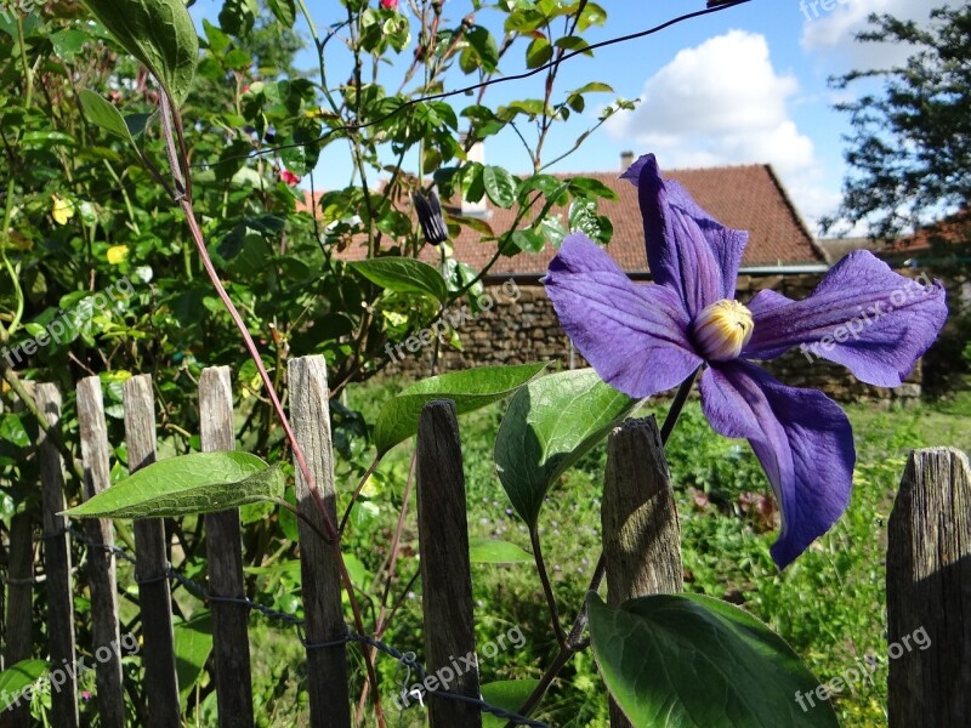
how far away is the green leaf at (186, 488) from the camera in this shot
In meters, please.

~0.33 m

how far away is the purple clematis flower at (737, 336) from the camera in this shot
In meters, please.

~0.32 m

